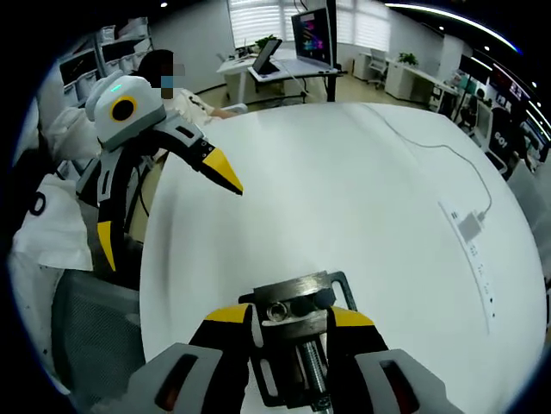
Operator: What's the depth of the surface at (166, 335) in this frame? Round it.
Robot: 18 cm.
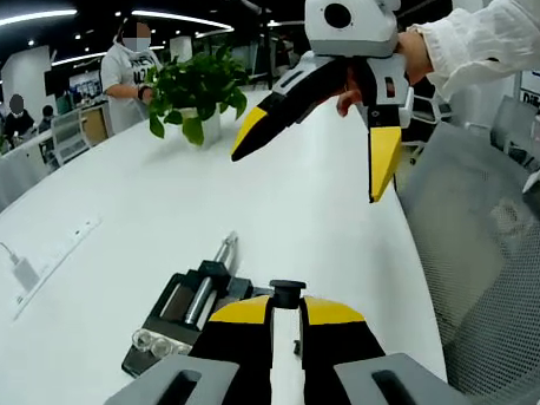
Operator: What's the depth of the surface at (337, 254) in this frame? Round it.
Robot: 33 cm.
